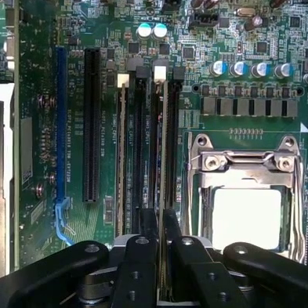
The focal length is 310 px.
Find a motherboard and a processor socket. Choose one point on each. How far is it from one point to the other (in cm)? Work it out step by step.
Motherboard: pixel (119, 34), depth ≈ 18.6 cm
Processor socket: pixel (244, 198), depth ≈ 18.8 cm
Difference across the image ≈ 12.5 cm
Depth difference = 18.8 - 18.6 = 0.2 cm
Straight-line distance = √(difference across the image² + depth difference²) = √(12.5² + 0.2²) = 12.5 cm
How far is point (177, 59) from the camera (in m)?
0.188
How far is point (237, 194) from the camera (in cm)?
18.7
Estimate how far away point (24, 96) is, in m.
0.122
